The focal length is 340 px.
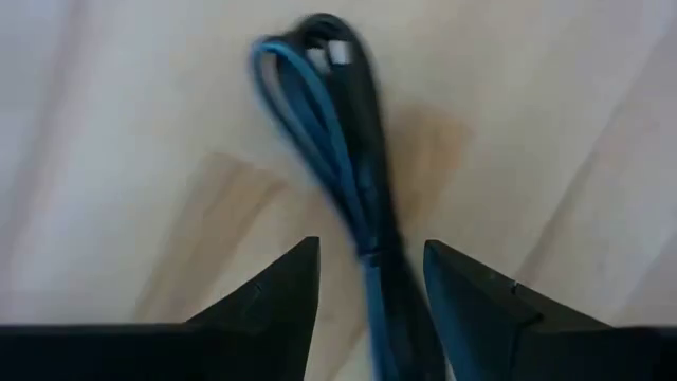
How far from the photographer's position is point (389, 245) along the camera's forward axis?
0.390ft

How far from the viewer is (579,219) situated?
0.460 feet

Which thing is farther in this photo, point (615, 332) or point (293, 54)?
point (293, 54)

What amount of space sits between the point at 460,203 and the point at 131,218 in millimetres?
131

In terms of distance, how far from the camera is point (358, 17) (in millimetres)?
123

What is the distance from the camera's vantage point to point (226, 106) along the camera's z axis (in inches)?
5.03

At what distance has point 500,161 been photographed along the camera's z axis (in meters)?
0.14

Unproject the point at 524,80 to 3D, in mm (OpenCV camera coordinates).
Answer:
(69, -43, 129)

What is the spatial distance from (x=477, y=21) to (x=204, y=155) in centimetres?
11.3

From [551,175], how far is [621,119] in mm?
34

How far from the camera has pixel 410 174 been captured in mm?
135

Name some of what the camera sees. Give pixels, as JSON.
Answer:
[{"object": "dark folded HDMI cable", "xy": [349, 201]}]

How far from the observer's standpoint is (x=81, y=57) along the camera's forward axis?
0.12 m

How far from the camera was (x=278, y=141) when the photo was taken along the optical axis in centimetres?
13.1

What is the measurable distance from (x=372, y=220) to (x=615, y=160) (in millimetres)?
104

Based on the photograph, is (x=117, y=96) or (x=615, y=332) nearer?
(x=615, y=332)

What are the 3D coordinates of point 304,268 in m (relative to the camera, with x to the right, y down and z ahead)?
(-0.009, 0.018, 0.083)
